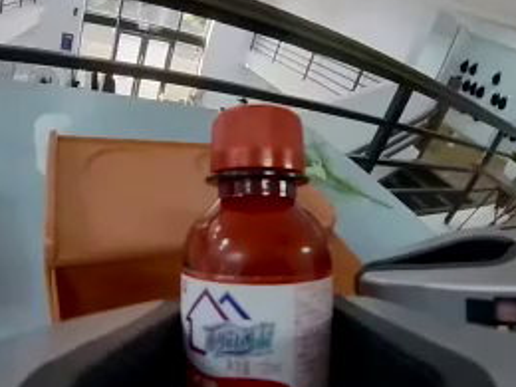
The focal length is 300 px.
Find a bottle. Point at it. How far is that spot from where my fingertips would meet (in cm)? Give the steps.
Where the fingertips would meet: at (271, 298), depth ≈ 11.0 cm
Bottle: at (257, 304), depth ≈ 6.8 cm
Ahead = object depth - fingertip depth = 6.8 - 11.0 = -4.2 cm
Right of the fingertips ≈ -0.6 cm
Down from the fingertips ≈ -1.9 cm
Distance = √(ahead² + right² + down²) = √((-4.2)² + (-0.6)² + (-1.9)²) = 4.6 cm
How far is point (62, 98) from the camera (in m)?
0.473
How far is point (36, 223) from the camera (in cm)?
24.2
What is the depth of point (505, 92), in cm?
461.0
